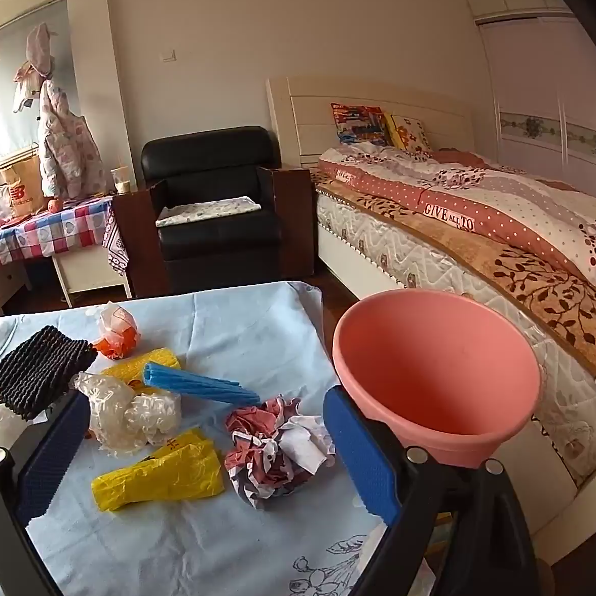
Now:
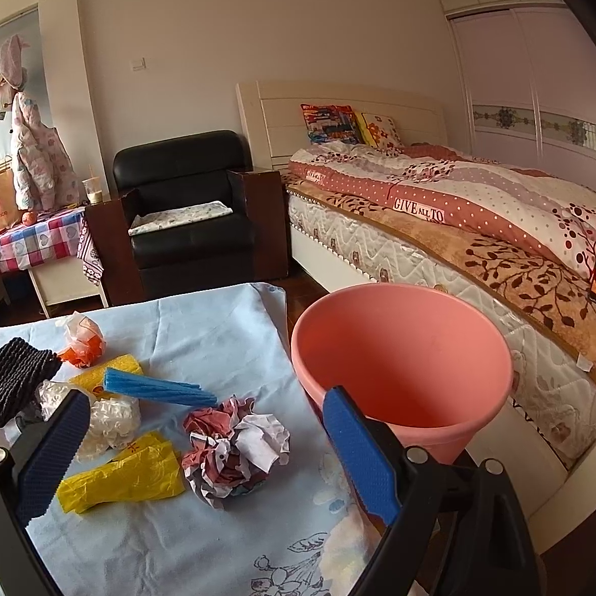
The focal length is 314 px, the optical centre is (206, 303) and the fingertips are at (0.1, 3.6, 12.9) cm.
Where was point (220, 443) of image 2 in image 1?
[267, 443]
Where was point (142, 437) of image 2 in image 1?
[182, 434]
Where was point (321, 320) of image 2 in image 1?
[360, 322]
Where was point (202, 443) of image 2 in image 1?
[246, 442]
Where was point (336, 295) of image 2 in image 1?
[374, 298]
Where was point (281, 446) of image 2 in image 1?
[327, 448]
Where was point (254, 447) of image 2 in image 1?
[300, 448]
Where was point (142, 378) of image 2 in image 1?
[184, 374]
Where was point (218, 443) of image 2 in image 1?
[264, 443]
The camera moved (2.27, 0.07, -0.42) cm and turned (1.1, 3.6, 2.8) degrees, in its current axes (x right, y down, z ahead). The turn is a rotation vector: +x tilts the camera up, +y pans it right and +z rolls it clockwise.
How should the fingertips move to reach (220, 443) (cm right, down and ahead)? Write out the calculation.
Same point in image 1: (267, 443)
Lens distortion: too large to triangulate
Depth ≈ 18.3 cm
Right of the camera ≈ 0.9 cm
Down from the camera ≈ 8.8 cm
Offset = (right, down, depth) - fingertips = (0.9, 8.8, 18.3) - (0.1, 3.6, 12.9) = (0.8, 5.2, 5.4) cm
Between the fingers? no
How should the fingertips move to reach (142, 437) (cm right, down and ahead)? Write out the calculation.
Same point in image 1: (182, 434)
Lens distortion: too large to triangulate
Depth ≈ 22.4 cm
Right of the camera ≈ -5.0 cm
Down from the camera ≈ 10.3 cm
Offset = (right, down, depth) - fingertips = (-5.0, 10.3, 22.4) - (0.1, 3.6, 12.9) = (-5.1, 6.7, 9.5) cm
Between the fingers? no
